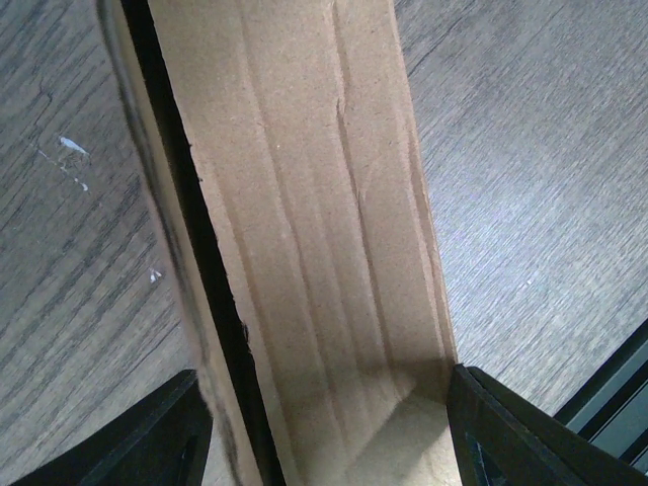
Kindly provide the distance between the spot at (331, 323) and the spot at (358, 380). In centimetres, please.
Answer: About 1.6 cm, straight-line.
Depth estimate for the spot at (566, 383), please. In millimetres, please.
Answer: About 206 mm.
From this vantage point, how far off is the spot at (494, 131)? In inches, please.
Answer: The depth is 7.2 in.
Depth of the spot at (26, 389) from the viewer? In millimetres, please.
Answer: Somewhere near 177 mm.
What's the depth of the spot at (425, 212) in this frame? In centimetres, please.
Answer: Estimated at 9.1 cm.
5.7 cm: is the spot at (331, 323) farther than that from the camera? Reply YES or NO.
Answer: YES
